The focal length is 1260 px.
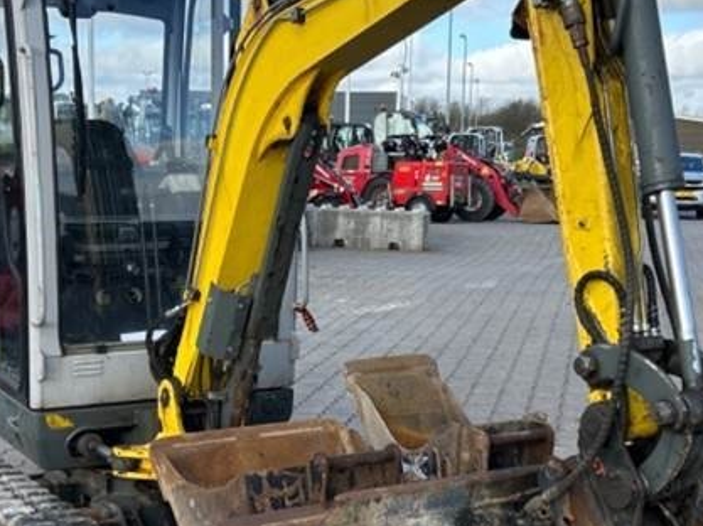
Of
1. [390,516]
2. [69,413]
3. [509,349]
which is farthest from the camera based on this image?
[509,349]

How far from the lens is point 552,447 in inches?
152

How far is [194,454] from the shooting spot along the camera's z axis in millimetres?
3729

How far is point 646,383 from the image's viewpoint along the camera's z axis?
3.03 meters

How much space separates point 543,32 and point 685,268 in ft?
2.31

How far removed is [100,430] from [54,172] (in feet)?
3.29

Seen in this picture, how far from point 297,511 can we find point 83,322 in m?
1.70

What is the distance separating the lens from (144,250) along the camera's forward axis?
194 inches

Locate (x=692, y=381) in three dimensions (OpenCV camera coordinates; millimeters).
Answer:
(815, 287, 3055)

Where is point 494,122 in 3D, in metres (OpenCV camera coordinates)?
(8.25, -8.10, 74.23)

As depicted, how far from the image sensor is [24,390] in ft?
15.6

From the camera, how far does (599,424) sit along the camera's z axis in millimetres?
3079

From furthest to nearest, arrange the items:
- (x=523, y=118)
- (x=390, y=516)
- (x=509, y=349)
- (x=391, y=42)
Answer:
(x=523, y=118) → (x=509, y=349) → (x=391, y=42) → (x=390, y=516)

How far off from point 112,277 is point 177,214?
37cm

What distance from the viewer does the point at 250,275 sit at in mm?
4287

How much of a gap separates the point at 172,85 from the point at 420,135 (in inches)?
1167

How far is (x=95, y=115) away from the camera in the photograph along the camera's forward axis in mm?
4843

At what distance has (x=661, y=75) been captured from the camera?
3.11m

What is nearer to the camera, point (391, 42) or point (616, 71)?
point (616, 71)

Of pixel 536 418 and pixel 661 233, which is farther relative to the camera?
pixel 536 418

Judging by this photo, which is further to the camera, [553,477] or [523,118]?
[523,118]

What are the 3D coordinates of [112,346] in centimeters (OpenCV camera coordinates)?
(-92, 32, 479)

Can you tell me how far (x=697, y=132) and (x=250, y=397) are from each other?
74.7m
